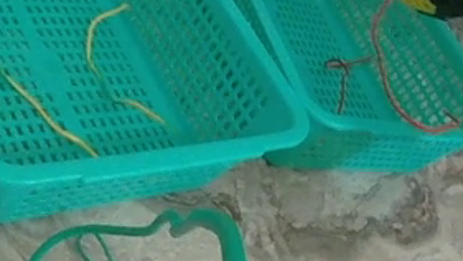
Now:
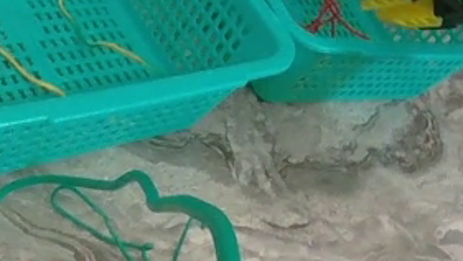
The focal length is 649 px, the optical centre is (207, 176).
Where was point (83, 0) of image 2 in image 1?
[109, 56]
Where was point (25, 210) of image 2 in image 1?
[44, 256]
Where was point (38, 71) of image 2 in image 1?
[64, 122]
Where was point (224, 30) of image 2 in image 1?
[243, 98]
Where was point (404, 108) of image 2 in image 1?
[403, 181]
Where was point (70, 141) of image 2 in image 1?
[92, 194]
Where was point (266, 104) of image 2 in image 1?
[274, 169]
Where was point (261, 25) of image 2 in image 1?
[278, 99]
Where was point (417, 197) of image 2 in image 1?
out of view
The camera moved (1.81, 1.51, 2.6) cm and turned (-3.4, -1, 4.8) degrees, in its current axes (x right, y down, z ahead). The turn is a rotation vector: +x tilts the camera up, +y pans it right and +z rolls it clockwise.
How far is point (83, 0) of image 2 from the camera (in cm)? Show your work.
In image 1: (109, 56)
Lens distortion: small
Without the rotation = (109, 56) rotated by (3.4, 1, -4.8) degrees = (108, 24)
Parallax in x = 108 − 83 = 25 px
Pixels from centre = 108 − 207 = -99 px
Depth = (focal length × move right − pixels from centre × move ahead) ÷ parallax = (649 × 1.81 − (-99) × 2.6) ÷ 25 = (1174.69 − (-257.4)) ÷ 25 = 1432.09 ÷ 25 = 57.3 cm
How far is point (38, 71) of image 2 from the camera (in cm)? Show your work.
In image 1: (64, 122)
Lens distortion: small
Without the rotation = (64, 122) rotated by (3.4, 1, -4.8) degrees = (69, 95)
Parallax in x = 69 − 38 = 31 px
Pixels from centre = 69 − 207 = -138 px
Depth = (focal length × move right − pixels from centre × move ahead) ÷ parallax = (649 × 1.81 − (-138) × 2.6) ÷ 31 = (1174.69 − (-358.8)) ÷ 31 = 1533.49 ÷ 31 = 49.5 cm
